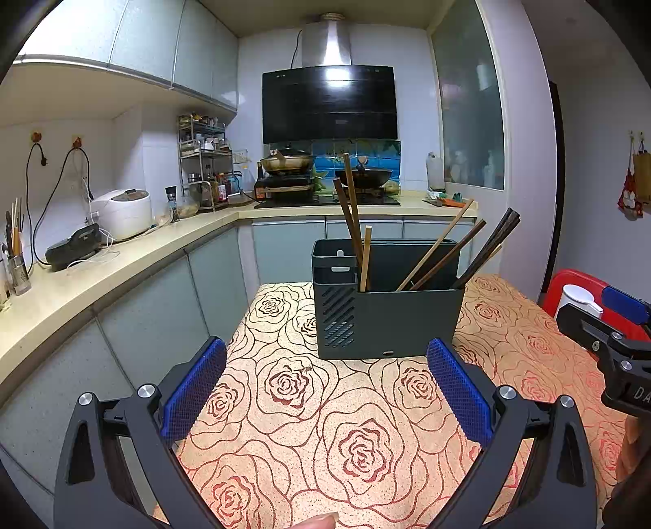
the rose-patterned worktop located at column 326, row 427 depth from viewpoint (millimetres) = 247
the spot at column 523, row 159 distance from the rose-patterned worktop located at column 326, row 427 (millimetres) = 1108
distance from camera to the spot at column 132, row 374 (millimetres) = 474
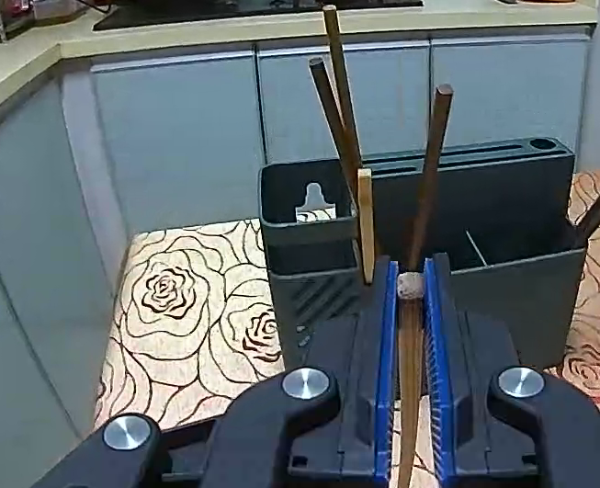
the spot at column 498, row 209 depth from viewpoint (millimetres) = 368
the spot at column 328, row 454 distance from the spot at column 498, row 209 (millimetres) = 323
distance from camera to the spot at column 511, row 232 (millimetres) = 378
